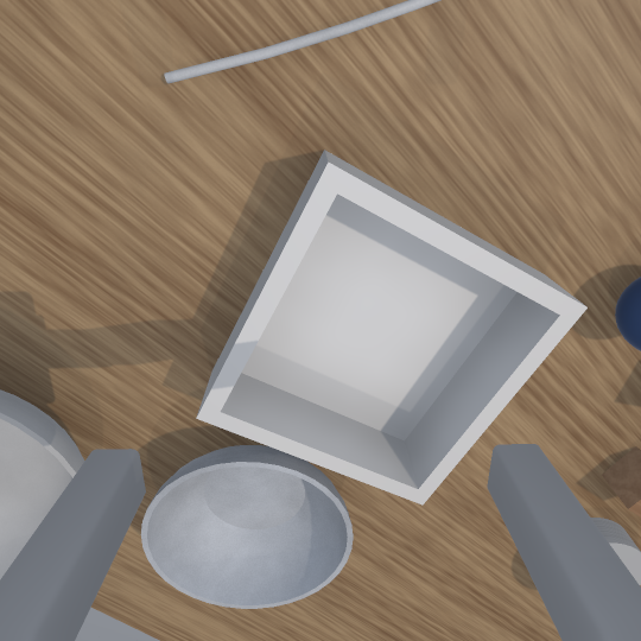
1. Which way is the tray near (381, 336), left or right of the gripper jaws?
right
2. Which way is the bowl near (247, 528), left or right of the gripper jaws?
left
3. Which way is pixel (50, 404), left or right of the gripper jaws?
left
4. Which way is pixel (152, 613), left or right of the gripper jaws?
left
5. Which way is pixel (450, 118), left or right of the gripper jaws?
right
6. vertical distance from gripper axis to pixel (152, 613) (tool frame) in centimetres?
23.0 down
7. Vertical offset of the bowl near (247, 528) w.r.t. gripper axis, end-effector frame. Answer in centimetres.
14.7 down
